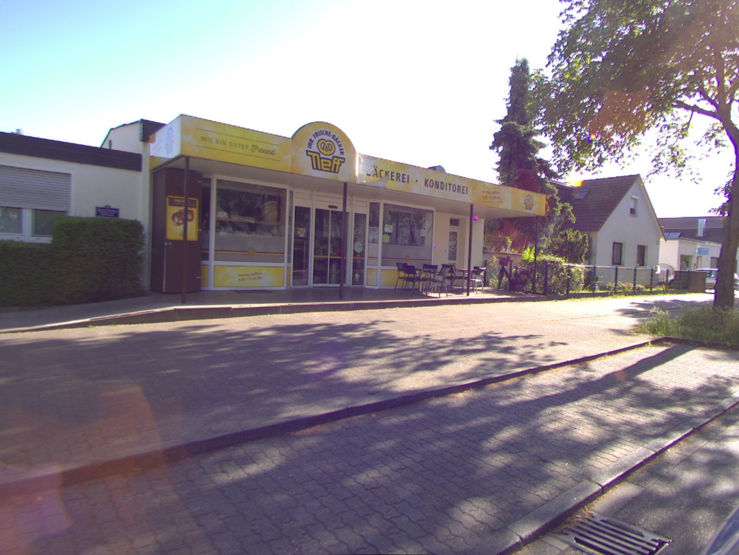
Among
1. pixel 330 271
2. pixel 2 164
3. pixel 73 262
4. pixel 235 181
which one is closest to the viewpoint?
pixel 73 262

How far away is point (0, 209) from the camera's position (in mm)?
9120

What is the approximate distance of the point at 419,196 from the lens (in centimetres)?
1333

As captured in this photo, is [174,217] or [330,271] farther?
[330,271]

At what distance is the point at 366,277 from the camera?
13703mm

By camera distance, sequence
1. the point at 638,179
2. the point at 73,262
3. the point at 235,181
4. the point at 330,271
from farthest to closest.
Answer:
1. the point at 638,179
2. the point at 330,271
3. the point at 235,181
4. the point at 73,262

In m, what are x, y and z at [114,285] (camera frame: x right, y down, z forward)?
(-4.90, 0.15, 9.03)

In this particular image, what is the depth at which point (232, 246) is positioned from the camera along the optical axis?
1083 centimetres

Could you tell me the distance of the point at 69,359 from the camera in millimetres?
5303

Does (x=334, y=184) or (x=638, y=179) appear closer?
(x=334, y=184)

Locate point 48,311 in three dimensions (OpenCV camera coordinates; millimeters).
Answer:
(-5226, 542, 7686)

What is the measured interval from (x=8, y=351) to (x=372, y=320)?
17.6 ft

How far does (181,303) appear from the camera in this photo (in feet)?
26.7

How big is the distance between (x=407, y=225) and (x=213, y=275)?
324 inches

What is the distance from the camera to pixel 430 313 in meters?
10.1

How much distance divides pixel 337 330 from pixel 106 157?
21.2ft

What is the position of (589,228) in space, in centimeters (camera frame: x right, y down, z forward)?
(964, -206, 1968)

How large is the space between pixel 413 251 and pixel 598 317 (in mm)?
5644

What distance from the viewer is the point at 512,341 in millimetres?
7610

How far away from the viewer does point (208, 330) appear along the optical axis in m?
7.10

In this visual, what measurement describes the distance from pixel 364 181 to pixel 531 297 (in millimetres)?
7278

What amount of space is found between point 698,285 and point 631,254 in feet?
12.9

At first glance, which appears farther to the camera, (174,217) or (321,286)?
(321,286)
